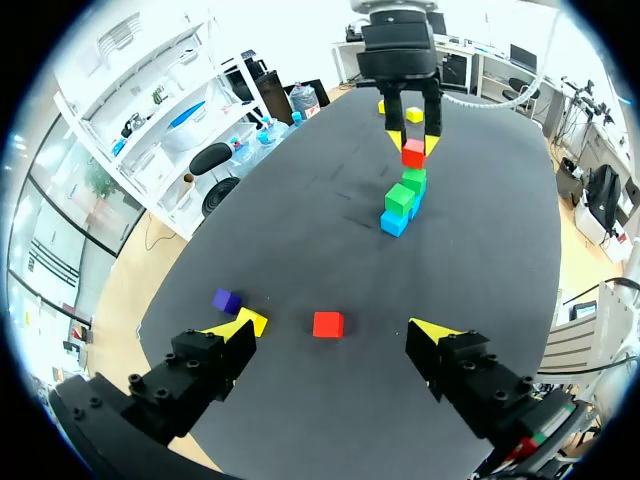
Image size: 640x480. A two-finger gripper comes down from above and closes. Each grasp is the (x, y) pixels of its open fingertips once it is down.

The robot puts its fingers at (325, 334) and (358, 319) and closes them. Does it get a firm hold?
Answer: No

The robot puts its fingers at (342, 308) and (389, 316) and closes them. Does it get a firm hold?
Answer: No

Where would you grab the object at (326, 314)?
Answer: [[310, 326], [351, 326]]

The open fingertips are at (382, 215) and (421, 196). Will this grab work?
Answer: No

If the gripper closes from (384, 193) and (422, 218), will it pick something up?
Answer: Yes

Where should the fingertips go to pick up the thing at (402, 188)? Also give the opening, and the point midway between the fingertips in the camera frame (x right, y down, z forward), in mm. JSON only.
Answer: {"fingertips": [[381, 203], [414, 220]], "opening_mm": 54, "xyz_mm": [95, -46, 284]}

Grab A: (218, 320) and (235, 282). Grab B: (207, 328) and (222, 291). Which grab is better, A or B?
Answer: A

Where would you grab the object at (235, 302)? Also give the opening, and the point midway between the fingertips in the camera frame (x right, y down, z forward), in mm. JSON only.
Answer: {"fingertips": [[219, 311], [243, 297]], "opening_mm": 52, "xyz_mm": [-157, 96, 297]}

